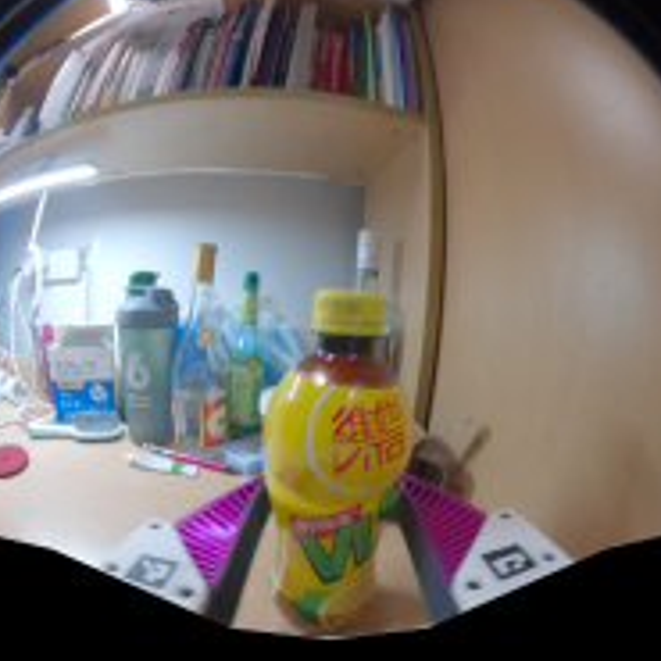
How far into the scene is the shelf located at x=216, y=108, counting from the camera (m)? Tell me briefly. The depth is 0.300 m.
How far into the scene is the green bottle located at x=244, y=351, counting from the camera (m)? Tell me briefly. The depth is 0.433 m.
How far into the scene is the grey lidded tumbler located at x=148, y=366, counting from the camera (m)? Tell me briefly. The depth is 0.355 m.
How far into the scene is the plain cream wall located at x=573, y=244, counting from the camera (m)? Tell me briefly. The depth is 0.168 m.
